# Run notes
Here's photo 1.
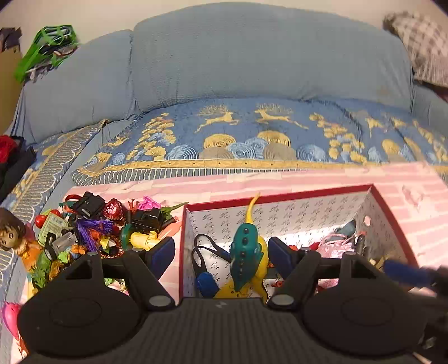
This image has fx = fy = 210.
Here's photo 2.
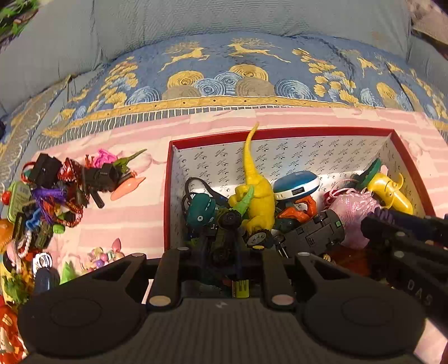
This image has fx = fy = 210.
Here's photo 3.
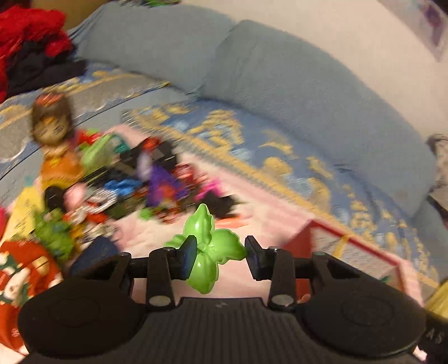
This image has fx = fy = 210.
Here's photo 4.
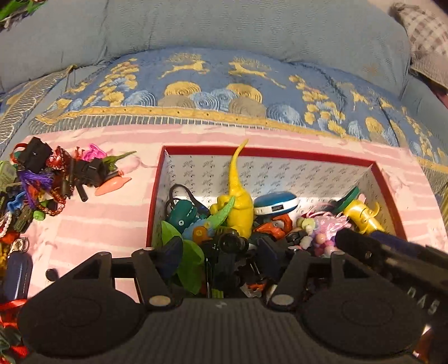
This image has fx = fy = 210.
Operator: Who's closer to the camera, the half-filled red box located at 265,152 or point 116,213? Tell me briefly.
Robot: The closer one is the half-filled red box located at 265,152.
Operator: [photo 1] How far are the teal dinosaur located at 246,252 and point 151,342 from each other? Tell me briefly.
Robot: The distance is about 0.153 m.
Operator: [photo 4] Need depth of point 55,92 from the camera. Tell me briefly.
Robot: About 0.520 m.
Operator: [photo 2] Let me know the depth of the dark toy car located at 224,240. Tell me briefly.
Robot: That's 0.142 m.
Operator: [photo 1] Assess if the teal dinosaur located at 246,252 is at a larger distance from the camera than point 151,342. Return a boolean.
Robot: true
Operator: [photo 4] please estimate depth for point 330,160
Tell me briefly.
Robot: About 0.250 m from the camera.
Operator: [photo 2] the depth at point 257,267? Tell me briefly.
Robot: The camera is 0.095 m from point 257,267.
